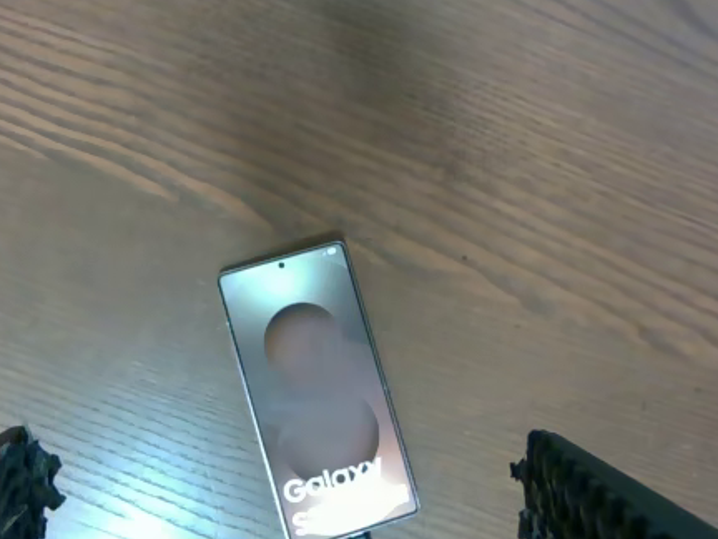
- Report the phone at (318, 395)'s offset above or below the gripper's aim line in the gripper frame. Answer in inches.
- Move 5 inches down.
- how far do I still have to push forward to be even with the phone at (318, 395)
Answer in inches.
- Roughly 7 inches ahead of the tips.
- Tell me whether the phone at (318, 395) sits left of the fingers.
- No
